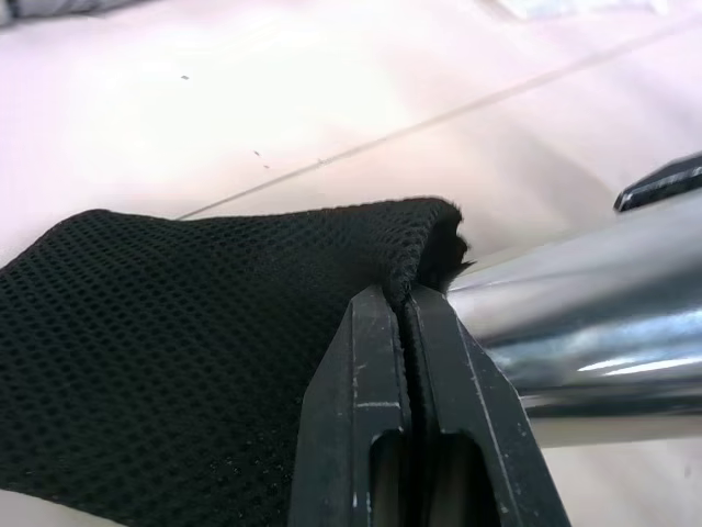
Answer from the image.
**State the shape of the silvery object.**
Roughly cylindrical

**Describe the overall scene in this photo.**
A dark gripper is pinching the edge of a piece of black mesh fabric over a pale surface. A shiny, silvery metal object with a rounded side lies to the right, with part of a black item visible above it. A thin line runs across the surface, which has a few small dark specks on it.

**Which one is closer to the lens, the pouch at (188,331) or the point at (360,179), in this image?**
That's the pouch at (188,331).

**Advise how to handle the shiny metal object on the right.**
Grip it firmly around its rounded sides, as it may be slippery.

